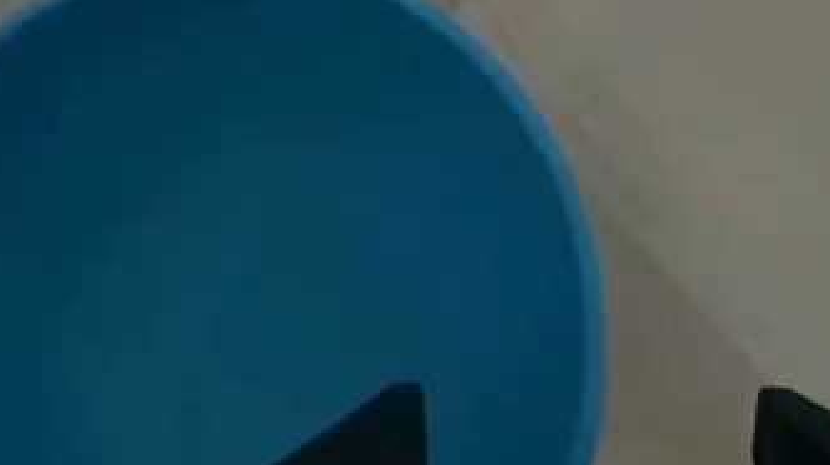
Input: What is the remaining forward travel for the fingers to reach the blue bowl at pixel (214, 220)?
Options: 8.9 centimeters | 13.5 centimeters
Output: 8.9 centimeters
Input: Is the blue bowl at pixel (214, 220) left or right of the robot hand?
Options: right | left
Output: left
